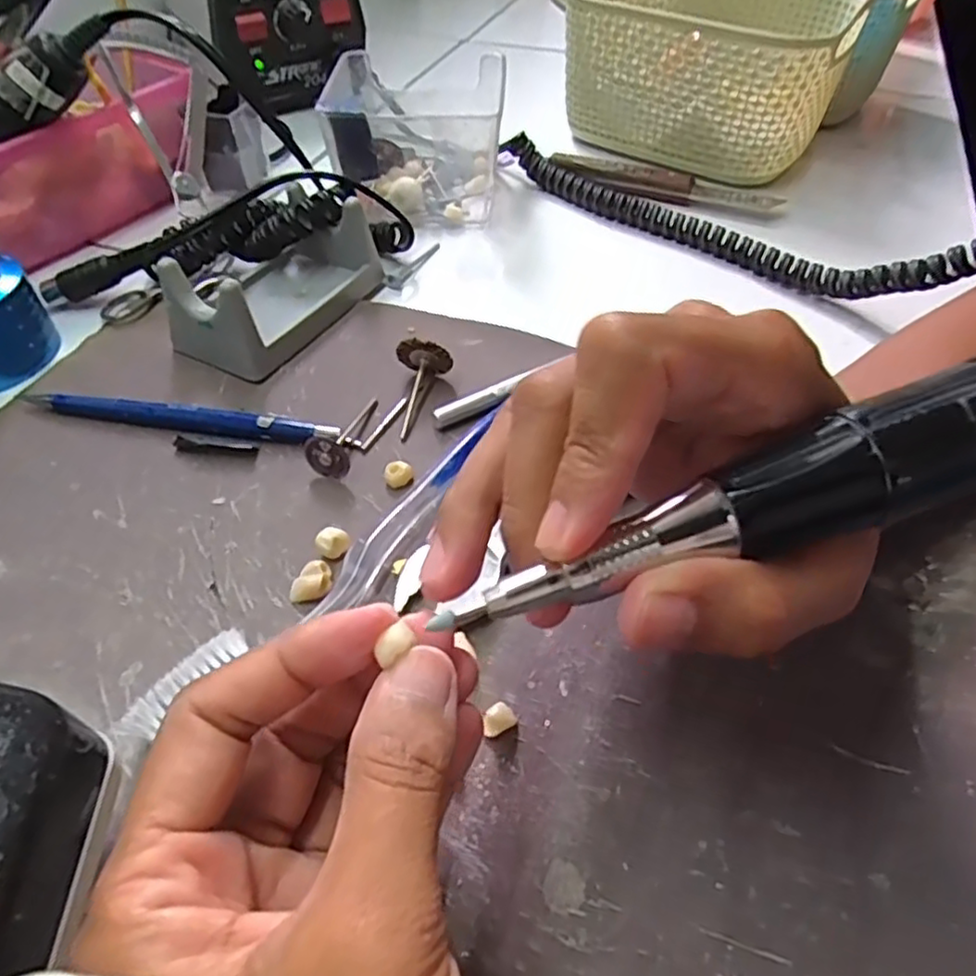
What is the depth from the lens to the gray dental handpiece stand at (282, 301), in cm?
31.9
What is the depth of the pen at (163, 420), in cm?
27.5
